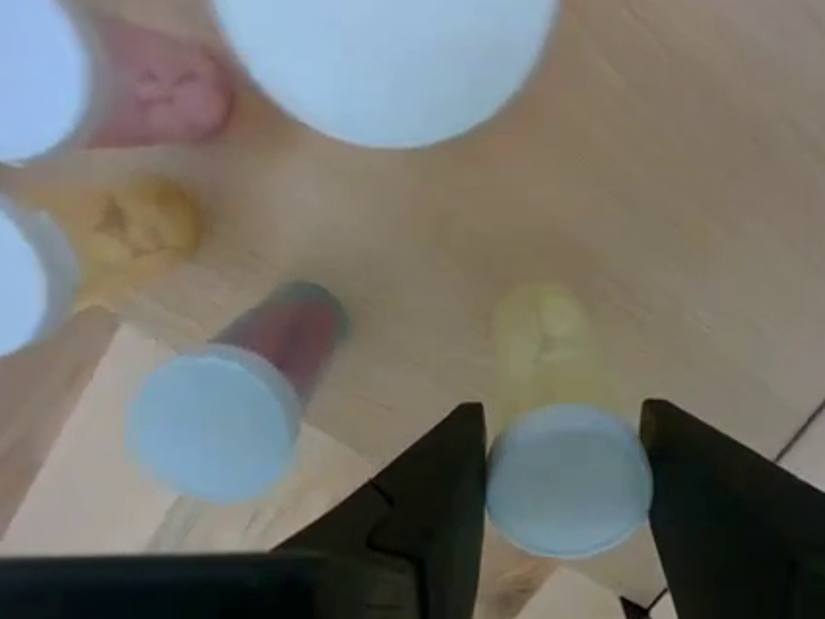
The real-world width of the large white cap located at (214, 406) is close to 2.5cm.
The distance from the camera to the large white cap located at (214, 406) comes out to 9.9cm.
